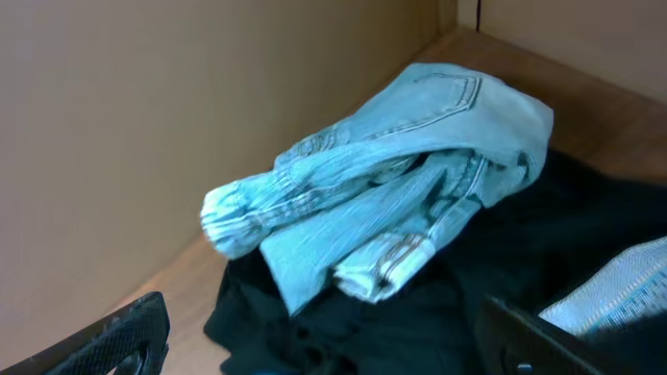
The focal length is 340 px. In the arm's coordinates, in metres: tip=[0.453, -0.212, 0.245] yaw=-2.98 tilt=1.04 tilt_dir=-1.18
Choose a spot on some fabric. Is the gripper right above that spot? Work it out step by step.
Fabric: at (621, 297)
Spot straight below the gripper: (413, 360)
Gap right in the image ≈ 0.114 m
Gap up in the image ≈ 0.025 m
Image right, in the arm's axes = (cos(yaw), sin(yaw)) = (cos(-2.98), sin(-2.98)) = (-0.987, -0.161)
Image up, in the arm's axes = (-sin(yaw), cos(yaw)) = (0.161, -0.987)
Move = gap right × image right + gap up × image up = 0.114 × (-0.987, -0.161) + 0.025 × (0.161, -0.987) = (-0.108, -0.043) m
New position = tip + move = (0.453, -0.212) + (-0.108, -0.043) = (0.345, -0.255) m
Distance to move = √((-0.108)² + (-0.043)²) = 0.116 m
Lined up (within 0.02 m)? 0.116 ≥ 0.02, so no
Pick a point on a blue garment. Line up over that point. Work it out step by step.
Blue garment: at (360, 201)
Spot straight below the gripper: (413, 360)
Gap right in the image ≈ -0.017 m
Gap up in the image ≈ 0.091 m
Image right, in the arm's axes = (cos(yaw), sin(yaw)) = (cos(-2.98), sin(-2.98)) = (-0.987, -0.161)
Image up, in the arm's axes = (-sin(yaw), cos(yaw)) = (0.161, -0.987)
Move = gap right × image right + gap up × image up = -0.017 × (-0.987, -0.161) + 0.091 × (0.161, -0.987) = (0.031, -0.087) m
New position = tip + move = (0.453, -0.212) + (0.031, -0.087) = (0.484, -0.299) m
Distance to move = √(0.031² + (-0.087)²) = 0.092 m
Lined up already (within 0.02 m)? 0.092 ≥ 0.02, so no
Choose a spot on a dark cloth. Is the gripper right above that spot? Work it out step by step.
Dark cloth: at (534, 245)
Spot straight below the gripper: (413, 360)
Gap right in the image ≈ 0.090 m
Gap up in the image ≈ 0.071 m
Image right, in the arm's axes = (cos(yaw), sin(yaw)) = (cos(-2.98), sin(-2.98)) = (-0.987, -0.161)
Image up, in the arm's axes = (-sin(yaw), cos(yaw)) = (0.161, -0.987)
Move = gap right × image right + gap up × image up = 0.090 × (-0.987, -0.161) + 0.071 × (0.161, -0.987) = (-0.077, -0.085) m
New position = tip + move = (0.453, -0.212) + (-0.077, -0.085) = (0.376, -0.297) m
Distance to move = √((-0.077)² + (-0.085)²) = 0.115 m
Lined up (within 0.02 m)? 0.115 ≥ 0.02, so no
